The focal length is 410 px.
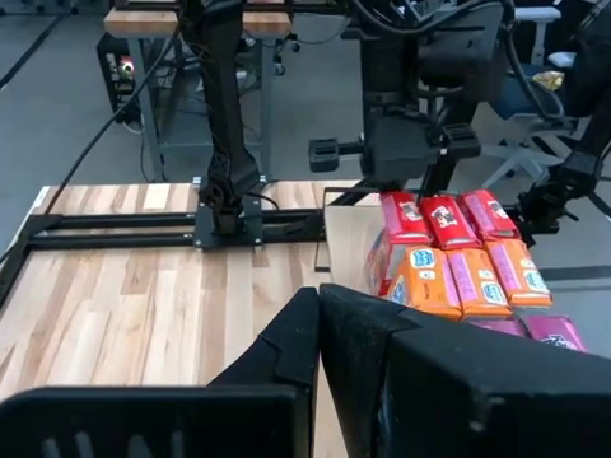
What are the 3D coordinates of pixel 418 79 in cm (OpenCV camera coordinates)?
(10.6, -14.2, 40.0)

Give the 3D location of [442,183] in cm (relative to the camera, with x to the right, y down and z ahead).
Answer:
(15.1, -5.0, 46.9)

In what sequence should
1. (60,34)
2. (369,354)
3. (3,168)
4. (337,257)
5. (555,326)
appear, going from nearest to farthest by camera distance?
(369,354) < (555,326) < (337,257) < (3,168) < (60,34)

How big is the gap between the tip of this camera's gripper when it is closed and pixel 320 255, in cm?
66.1

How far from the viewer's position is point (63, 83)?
3102mm

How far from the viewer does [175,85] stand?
2594 millimetres

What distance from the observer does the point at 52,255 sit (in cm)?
71.5

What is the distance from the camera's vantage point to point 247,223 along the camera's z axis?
0.76 meters

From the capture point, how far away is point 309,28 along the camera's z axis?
4034mm

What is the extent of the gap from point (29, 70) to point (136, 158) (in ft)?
5.58

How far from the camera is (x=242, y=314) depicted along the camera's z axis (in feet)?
2.15

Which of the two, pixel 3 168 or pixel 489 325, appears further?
pixel 3 168

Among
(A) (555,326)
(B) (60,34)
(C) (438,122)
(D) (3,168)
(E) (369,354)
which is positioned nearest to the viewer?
(E) (369,354)

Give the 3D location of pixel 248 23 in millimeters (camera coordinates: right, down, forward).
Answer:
(-237, -850, 1695)

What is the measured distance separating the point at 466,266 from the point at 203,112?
7.490ft

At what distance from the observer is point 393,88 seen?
0.41m

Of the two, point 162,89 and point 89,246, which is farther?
point 162,89

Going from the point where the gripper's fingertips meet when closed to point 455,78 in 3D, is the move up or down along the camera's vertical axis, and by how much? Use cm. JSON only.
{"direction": "up", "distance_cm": 15.5}

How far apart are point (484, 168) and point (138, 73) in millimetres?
1932

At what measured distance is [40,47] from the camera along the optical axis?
359.4 centimetres

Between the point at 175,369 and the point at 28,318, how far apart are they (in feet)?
0.84

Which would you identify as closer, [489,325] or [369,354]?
[369,354]

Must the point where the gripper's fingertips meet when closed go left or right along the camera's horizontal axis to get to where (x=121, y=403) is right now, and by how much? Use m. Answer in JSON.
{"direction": "left", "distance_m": 0.018}

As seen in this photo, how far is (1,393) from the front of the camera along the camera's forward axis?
1.731ft

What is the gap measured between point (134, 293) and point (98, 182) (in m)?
1.85

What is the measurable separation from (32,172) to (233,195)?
7.122ft

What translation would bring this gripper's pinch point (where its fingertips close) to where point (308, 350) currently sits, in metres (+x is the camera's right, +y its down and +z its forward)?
(-0.002, 0.000, -0.042)
